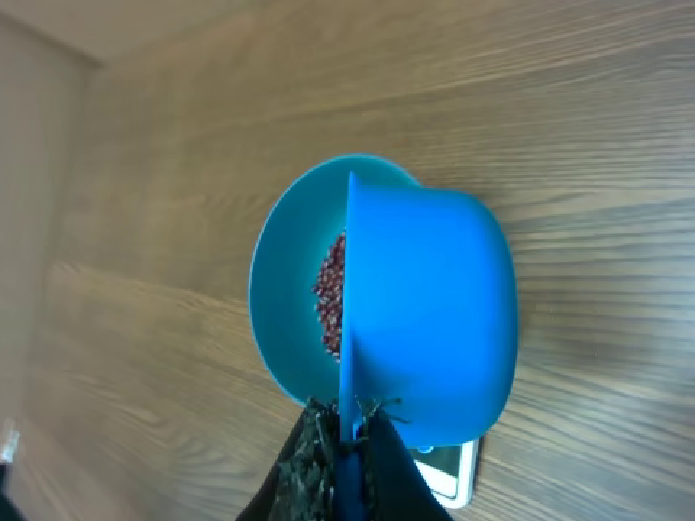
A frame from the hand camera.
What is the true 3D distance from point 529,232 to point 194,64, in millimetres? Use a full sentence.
The 3D distance between point 529,232 and point 194,64 comes to 546 mm.
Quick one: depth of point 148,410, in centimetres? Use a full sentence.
The range from the camera to point 148,410 is 60.3 cm.
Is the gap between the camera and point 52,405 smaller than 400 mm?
No.
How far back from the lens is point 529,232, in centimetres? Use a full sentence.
Along the camera's viewing axis, point 529,232 is 33.1 cm out.
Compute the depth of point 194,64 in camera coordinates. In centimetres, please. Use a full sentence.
The estimated depth of point 194,64 from the camera is 66.6 cm.
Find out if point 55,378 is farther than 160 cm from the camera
No.
